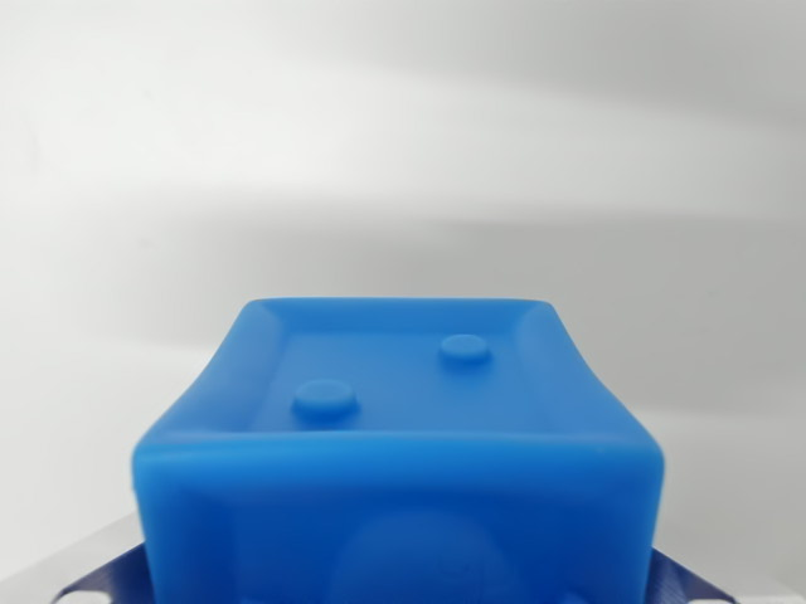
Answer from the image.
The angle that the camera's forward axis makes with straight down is 16°.
